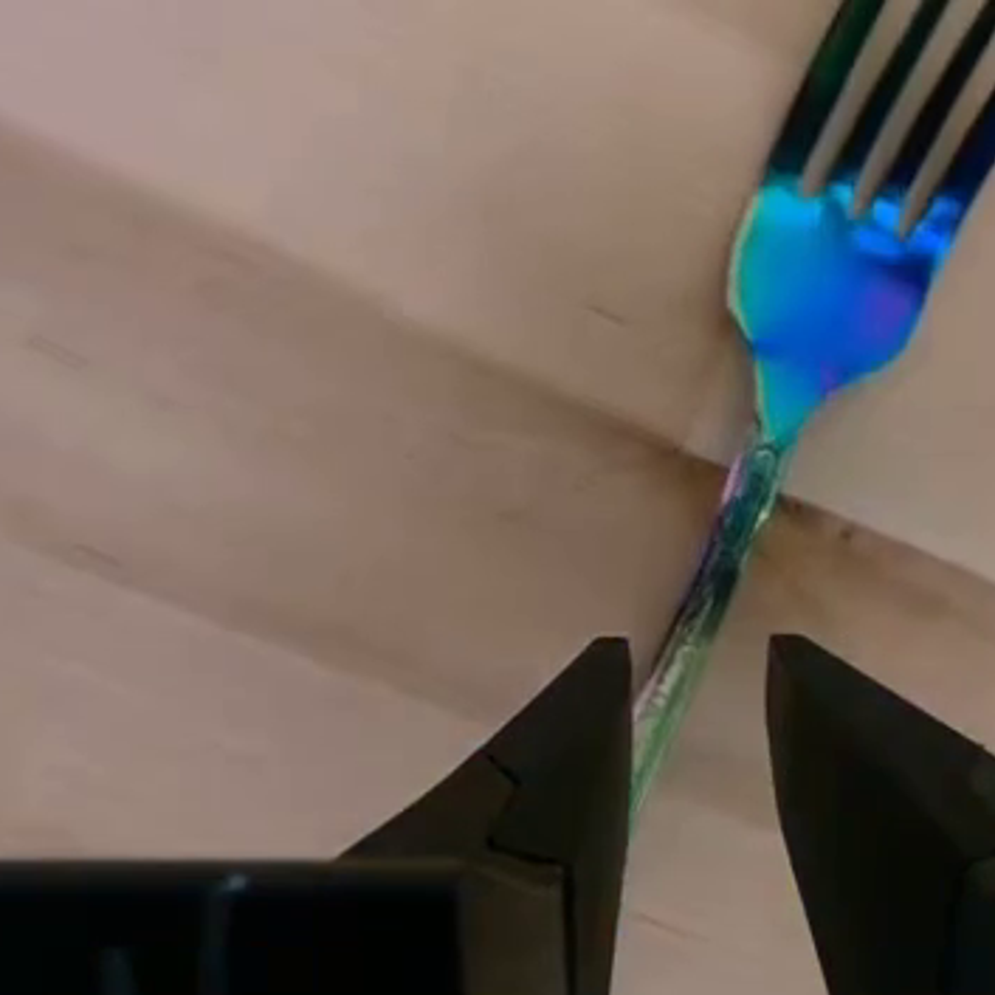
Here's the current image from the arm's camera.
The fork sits 72mm from the gripper's fingertips.
